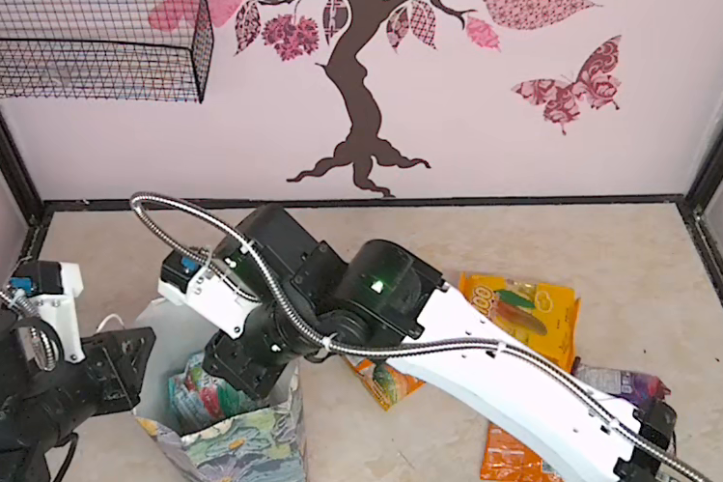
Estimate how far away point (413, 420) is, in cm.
96.8
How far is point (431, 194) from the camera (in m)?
1.27
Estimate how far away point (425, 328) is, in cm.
49.9
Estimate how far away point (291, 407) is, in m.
0.71
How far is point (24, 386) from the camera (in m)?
0.53
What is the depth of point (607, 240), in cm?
118.6
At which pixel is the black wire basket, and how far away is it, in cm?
(10, 19), 95.6 cm
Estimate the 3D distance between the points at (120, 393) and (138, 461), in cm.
36.6
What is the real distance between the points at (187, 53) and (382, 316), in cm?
49.4
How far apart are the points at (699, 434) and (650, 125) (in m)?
0.53
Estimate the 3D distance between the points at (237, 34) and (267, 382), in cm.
60.8
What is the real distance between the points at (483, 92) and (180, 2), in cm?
48.6
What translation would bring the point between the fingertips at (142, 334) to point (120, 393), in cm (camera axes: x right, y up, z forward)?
0.9, -4.1, -10.2
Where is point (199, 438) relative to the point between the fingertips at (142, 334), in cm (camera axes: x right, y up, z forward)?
6.3, -9.7, -3.0
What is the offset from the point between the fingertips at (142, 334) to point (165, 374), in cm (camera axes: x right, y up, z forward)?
-0.8, -5.9, 12.6
